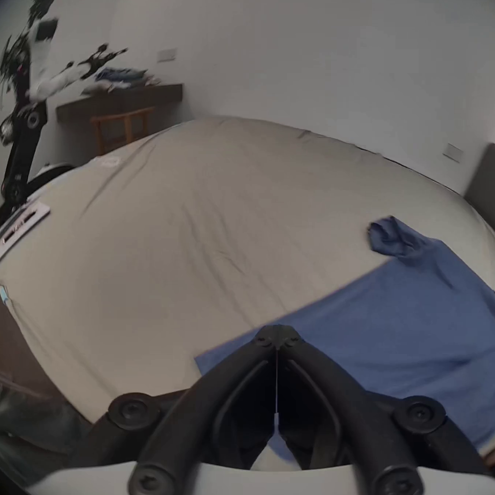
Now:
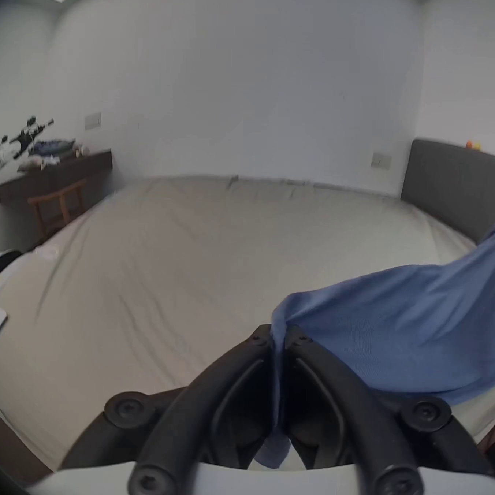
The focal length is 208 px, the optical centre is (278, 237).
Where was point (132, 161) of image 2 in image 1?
[203, 97]
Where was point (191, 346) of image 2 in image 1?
[250, 270]
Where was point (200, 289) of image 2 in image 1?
[267, 218]
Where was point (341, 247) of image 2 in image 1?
[406, 220]
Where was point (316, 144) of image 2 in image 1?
[394, 119]
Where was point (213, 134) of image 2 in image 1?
[292, 85]
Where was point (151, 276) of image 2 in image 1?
[216, 197]
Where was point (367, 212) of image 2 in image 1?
[432, 198]
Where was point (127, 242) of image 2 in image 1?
[194, 164]
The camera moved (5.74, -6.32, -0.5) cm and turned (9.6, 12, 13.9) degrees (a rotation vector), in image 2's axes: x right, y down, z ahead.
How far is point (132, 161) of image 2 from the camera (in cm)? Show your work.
Same point in image 1: (203, 97)
Lens distortion: too large to triangulate
Estimated depth ≈ 116.1 cm
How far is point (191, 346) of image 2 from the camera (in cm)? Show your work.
Same point in image 1: (250, 270)
Lens distortion: too large to triangulate
Estimated depth ≈ 29.5 cm
